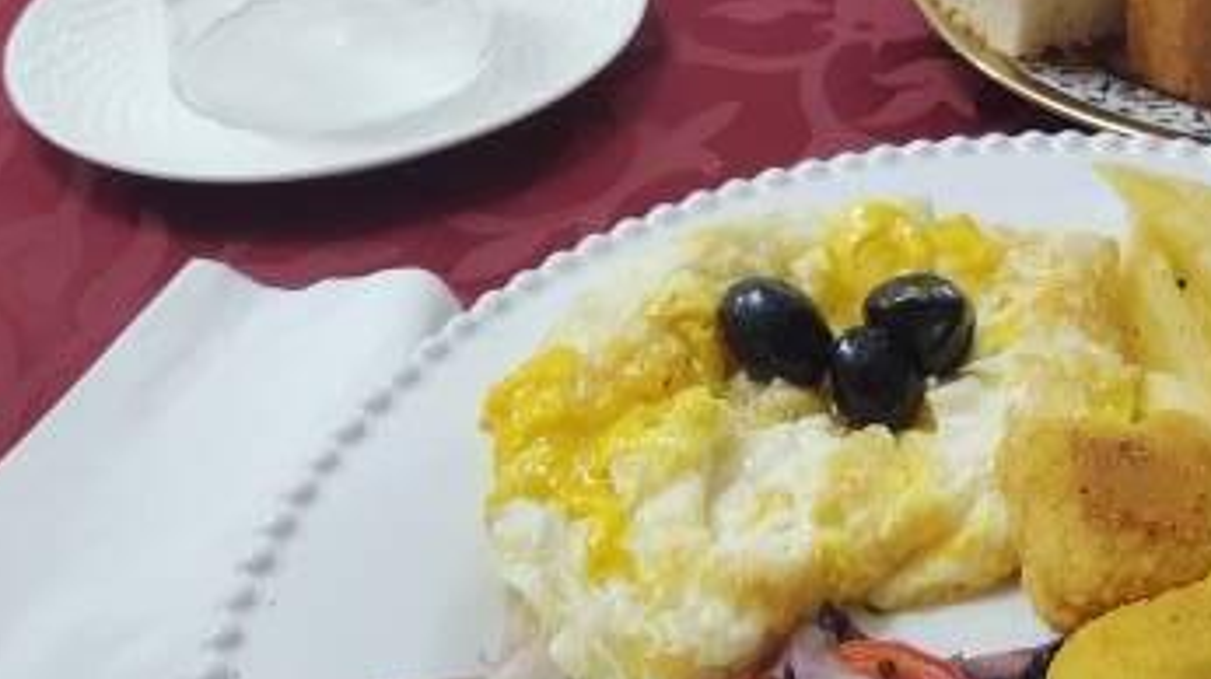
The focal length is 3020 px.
Question: Find the depth of the scrambled egg omelette.
Answer: About 0.501 m

